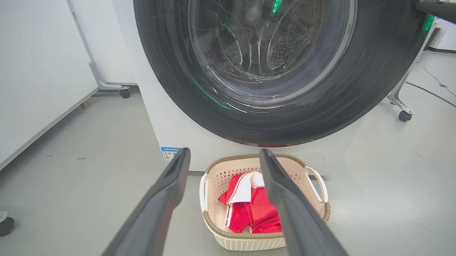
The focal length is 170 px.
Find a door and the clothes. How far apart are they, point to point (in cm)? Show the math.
Door: at (278, 71), depth ≈ 41.0 cm
Clothes: at (249, 209), depth ≈ 44.6 cm
Difference across the image ≈ 35.0 cm
Depth difference = 44.6 − 41.0 = 3.6 cm
Straight-line distance = √(difference across the image² + depth difference²) = √(35.0² + 3.6²) = 35.2 cm
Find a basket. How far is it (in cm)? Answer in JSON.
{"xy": [245, 235], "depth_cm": 33.6}
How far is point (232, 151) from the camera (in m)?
0.537
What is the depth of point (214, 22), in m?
0.360
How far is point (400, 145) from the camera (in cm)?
75.3
